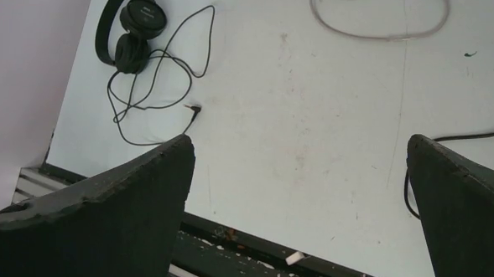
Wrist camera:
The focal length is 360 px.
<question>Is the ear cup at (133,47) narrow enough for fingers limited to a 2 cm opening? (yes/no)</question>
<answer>No.</answer>
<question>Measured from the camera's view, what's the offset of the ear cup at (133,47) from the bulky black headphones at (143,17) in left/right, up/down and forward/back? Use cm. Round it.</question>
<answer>Left 2 cm, down 5 cm, forward 0 cm.</answer>
